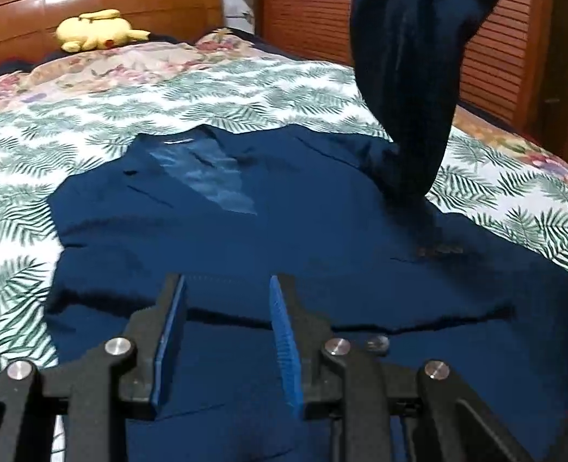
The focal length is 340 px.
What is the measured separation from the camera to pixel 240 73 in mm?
963

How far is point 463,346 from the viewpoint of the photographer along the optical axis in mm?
246

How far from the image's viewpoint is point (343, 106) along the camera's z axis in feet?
2.397

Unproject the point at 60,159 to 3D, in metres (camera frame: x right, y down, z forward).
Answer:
(-0.399, -0.124, 0.493)

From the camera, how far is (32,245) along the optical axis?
30.7cm

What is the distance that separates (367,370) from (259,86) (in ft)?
2.847

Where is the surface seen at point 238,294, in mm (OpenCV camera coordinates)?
(-39, 55, 286)

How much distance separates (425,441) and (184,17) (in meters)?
2.030

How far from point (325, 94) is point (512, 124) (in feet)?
1.805

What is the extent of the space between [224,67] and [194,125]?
1.741 feet

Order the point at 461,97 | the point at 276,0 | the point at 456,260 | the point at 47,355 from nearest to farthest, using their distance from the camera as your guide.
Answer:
the point at 47,355 → the point at 456,260 → the point at 461,97 → the point at 276,0

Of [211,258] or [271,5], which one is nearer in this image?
[211,258]

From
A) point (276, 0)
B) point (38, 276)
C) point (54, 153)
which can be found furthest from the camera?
point (276, 0)

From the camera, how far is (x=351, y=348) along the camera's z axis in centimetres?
8.3

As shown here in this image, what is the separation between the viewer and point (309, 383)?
0.246 feet

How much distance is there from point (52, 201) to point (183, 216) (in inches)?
7.45

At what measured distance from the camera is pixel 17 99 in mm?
832

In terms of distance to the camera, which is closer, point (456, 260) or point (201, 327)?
point (201, 327)

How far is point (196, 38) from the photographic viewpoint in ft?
5.024

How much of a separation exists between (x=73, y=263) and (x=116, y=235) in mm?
65

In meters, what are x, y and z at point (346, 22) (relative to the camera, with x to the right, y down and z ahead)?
(0.273, -0.788, 1.097)

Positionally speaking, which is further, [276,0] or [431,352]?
[276,0]

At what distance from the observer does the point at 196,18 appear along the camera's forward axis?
1595 millimetres
